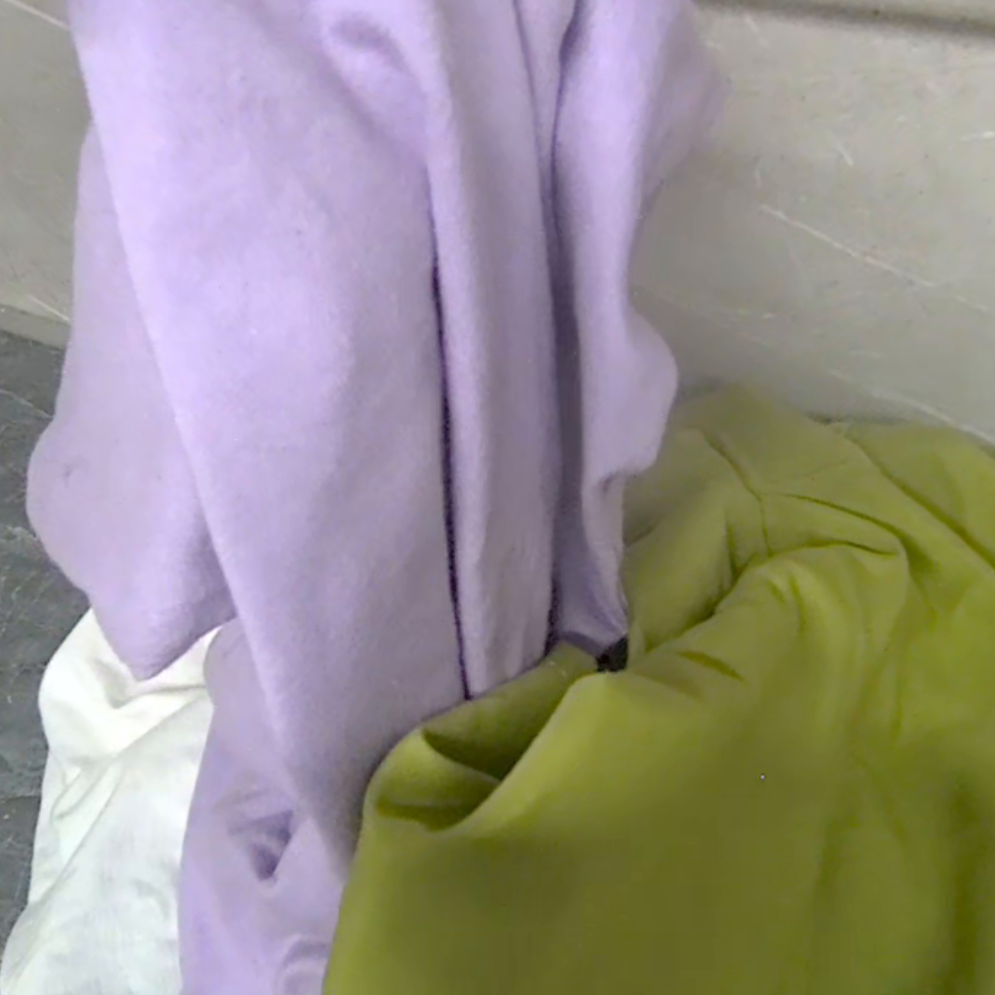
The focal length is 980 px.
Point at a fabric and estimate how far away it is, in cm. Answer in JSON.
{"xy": [397, 77], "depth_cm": 13.4}
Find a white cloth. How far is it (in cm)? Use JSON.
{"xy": [89, 976], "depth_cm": 30.1}
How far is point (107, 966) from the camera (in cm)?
30.3
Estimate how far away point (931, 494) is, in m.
0.330
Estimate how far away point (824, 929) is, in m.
0.267
